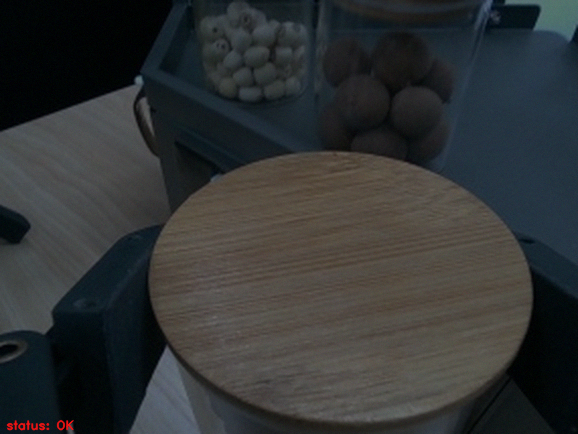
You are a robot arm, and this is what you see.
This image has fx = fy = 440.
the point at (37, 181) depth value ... 0.35 metres
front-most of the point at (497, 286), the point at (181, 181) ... The point at (497, 286)
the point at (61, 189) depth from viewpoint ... 0.34 metres
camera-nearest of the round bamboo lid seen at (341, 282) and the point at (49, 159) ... The round bamboo lid seen at (341, 282)
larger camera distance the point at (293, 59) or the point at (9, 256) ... The point at (9, 256)
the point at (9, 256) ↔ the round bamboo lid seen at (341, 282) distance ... 0.29 metres
